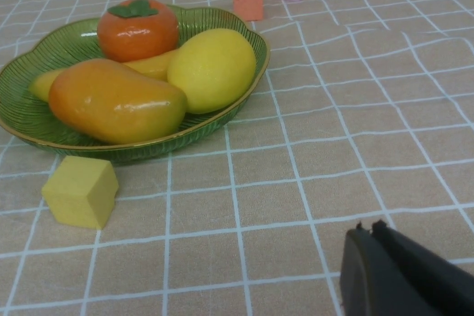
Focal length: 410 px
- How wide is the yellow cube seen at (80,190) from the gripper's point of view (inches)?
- 1.9 in
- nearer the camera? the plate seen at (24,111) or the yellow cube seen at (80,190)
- The yellow cube
